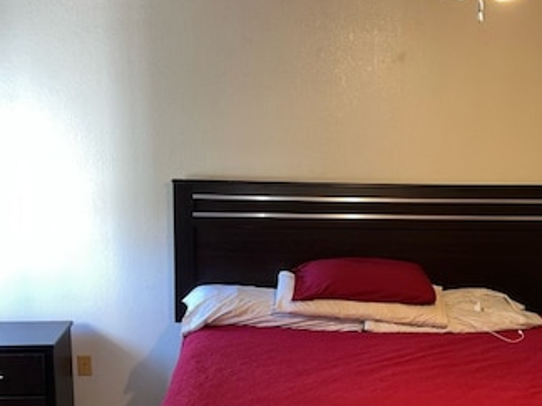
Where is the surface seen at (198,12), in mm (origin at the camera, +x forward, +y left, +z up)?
(3541, 320, 853)

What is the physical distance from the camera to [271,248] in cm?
360

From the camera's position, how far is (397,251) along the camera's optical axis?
11.8 ft

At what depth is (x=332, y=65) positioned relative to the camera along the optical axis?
3.56 m

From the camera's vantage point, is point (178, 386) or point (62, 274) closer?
point (178, 386)

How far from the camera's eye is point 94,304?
373cm

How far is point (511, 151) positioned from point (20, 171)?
2299mm

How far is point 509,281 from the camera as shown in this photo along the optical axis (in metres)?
3.63

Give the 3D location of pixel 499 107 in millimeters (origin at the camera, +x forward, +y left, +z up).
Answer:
(3577, -1089, 455)

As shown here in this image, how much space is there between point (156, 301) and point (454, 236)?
58.0 inches

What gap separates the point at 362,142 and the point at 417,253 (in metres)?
0.59

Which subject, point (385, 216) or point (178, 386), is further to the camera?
point (385, 216)

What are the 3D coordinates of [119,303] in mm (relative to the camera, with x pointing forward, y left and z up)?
(3728, 726, -489)

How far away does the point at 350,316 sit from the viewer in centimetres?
324

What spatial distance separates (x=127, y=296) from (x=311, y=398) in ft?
4.87

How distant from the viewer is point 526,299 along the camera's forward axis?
143 inches

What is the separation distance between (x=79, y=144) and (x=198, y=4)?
838 mm

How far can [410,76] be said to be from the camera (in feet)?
11.7

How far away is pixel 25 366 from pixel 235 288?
37.5 inches

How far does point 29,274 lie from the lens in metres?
3.69
